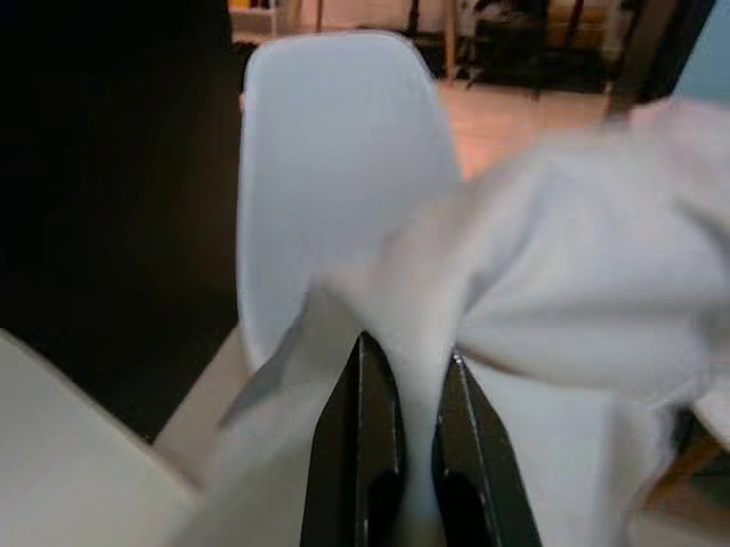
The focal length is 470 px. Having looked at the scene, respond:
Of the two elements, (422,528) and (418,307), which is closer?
(422,528)

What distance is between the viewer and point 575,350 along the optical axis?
0.124m

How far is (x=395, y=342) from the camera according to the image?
8.9cm

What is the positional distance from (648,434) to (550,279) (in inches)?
1.95

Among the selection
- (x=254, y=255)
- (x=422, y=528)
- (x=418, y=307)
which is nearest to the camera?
(x=422, y=528)

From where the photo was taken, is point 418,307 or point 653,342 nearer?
point 418,307

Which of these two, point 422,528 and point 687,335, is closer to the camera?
point 422,528

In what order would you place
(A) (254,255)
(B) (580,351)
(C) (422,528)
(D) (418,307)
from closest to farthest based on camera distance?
1. (C) (422,528)
2. (D) (418,307)
3. (B) (580,351)
4. (A) (254,255)

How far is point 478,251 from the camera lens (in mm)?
112

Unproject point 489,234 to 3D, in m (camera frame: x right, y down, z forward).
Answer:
(0.030, -0.009, 0.117)

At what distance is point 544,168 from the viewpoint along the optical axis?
0.133 metres

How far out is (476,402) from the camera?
3.20 inches

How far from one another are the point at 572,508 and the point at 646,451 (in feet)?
0.125

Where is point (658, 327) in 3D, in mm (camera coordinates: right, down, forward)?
(84, 17, 136)

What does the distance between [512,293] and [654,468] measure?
69 mm

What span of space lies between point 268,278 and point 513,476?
1.803 ft

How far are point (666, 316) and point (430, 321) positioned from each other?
8.8 centimetres

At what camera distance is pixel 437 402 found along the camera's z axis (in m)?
0.080

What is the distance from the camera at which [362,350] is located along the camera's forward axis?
0.091 metres

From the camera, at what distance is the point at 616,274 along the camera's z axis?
12.9 centimetres

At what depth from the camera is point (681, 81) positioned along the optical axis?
792mm

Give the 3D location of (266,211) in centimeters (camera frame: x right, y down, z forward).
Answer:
(-12.8, -7.2, 58.5)

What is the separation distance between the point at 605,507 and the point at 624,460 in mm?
15
